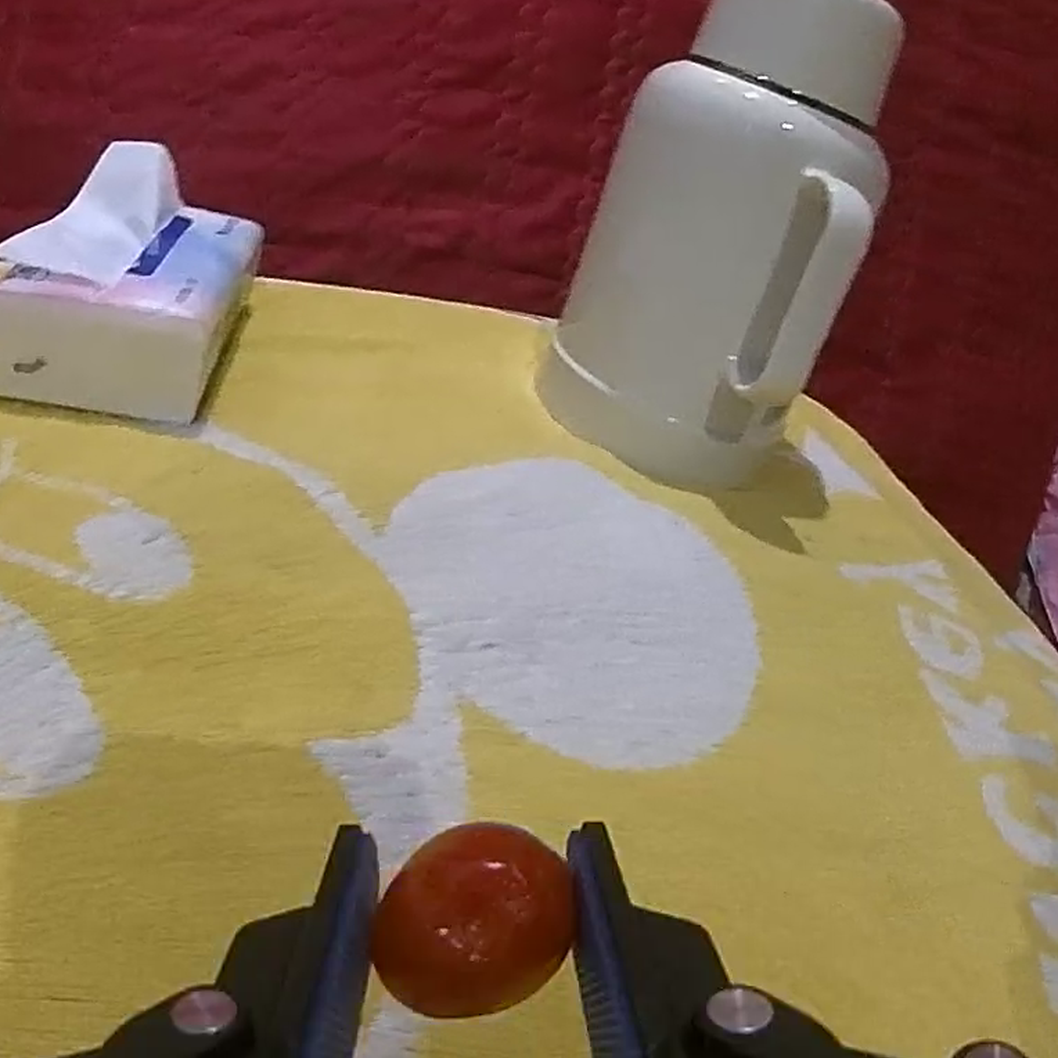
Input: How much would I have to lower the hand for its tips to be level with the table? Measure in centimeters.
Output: 5.5 centimeters
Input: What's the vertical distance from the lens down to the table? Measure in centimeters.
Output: 16.4 centimeters
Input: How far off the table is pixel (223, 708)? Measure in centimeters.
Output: 0.0 centimeters
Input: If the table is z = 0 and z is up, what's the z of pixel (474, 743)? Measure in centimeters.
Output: 0.0 centimeters
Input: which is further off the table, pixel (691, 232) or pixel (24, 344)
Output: pixel (691, 232)
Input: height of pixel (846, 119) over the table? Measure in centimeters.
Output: 17.6 centimeters
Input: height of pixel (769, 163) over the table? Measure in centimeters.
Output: 14.4 centimeters
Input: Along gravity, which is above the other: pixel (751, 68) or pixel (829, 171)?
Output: pixel (751, 68)
